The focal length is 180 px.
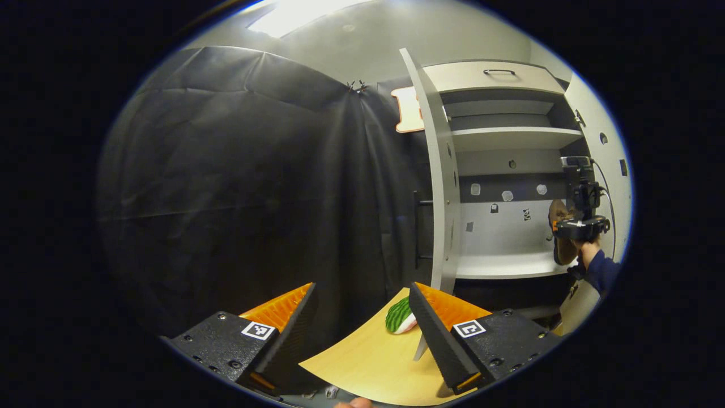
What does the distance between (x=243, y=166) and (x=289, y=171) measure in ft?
0.494

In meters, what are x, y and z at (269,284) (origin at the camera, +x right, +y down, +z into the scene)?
(-0.255, 0.235, 0.404)

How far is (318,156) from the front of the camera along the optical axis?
592 millimetres

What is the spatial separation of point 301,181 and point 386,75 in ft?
2.782

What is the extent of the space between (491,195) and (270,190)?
76.0cm

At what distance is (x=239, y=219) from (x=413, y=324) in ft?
2.235

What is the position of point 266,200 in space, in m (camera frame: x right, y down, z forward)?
(-0.253, -0.020, 0.425)

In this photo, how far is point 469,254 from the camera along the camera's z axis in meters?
0.592

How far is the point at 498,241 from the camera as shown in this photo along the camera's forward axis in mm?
578

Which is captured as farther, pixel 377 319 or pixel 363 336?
pixel 377 319

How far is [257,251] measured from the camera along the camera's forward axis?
391mm

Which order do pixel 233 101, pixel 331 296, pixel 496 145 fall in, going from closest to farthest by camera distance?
pixel 233 101
pixel 496 145
pixel 331 296

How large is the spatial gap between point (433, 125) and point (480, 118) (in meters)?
0.578

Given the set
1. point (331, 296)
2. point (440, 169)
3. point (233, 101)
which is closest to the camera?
point (440, 169)

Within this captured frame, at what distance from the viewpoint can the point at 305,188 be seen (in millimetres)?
542

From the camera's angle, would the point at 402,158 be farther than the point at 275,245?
Yes

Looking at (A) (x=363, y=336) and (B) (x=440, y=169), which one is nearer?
(B) (x=440, y=169)

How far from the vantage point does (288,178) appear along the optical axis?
48.8 cm

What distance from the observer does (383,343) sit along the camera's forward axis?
46.5 cm

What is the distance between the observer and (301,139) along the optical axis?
0.528 metres

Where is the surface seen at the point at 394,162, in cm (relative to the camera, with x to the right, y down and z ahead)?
(14.9, -24.4, 83.5)

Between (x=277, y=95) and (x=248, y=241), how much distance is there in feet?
1.638

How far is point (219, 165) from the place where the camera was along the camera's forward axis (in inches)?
12.04
